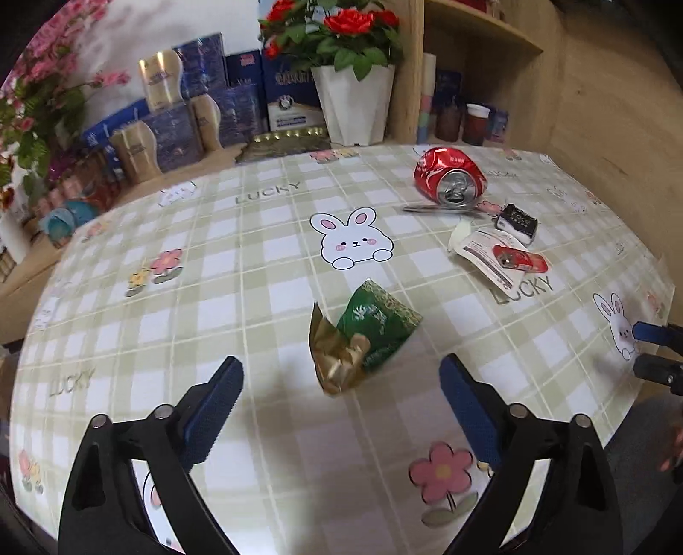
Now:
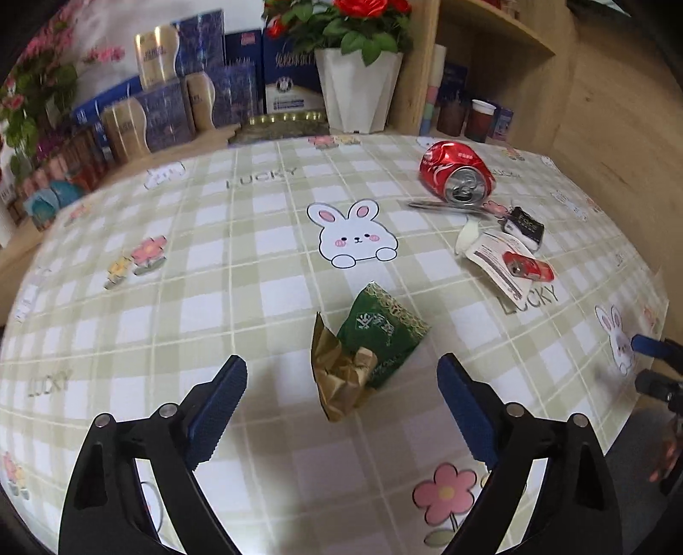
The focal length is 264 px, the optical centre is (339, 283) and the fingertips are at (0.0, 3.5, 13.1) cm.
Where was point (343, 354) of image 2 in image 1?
[341, 342]
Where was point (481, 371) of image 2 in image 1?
[473, 357]
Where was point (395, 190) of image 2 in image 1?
[392, 197]
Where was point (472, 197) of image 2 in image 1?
[465, 198]
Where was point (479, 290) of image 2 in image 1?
[471, 283]
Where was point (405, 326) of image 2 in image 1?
[399, 317]
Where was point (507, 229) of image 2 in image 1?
[499, 226]
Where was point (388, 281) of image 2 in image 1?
[384, 279]
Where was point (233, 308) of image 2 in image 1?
[244, 308]
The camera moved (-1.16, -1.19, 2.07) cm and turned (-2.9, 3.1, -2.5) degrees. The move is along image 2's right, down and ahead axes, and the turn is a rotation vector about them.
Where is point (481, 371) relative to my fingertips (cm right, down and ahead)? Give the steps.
In image 1: (473, 357)
Lens distortion: too large to triangulate
Depth by eye ≈ 15.7 cm
Right of the camera ≈ 9.8 cm
Down from the camera ≈ 6.1 cm
Offset = (right, down, depth) − fingertips = (9.8, 6.1, 15.7) − (0.0, 3.5, 13.1) = (9.8, 2.6, 2.6) cm
Between the fingers? no
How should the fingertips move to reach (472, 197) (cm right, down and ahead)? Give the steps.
In image 1: (465, 198)
Lens distortion: too large to triangulate
Depth by eye ≈ 25.9 cm
Right of the camera ≈ 15.0 cm
Down from the camera ≈ -9.7 cm
Offset = (right, down, depth) − fingertips = (15.0, -9.7, 25.9) − (0.0, 3.5, 13.1) = (15.0, -13.2, 12.8) cm
Between the fingers? no
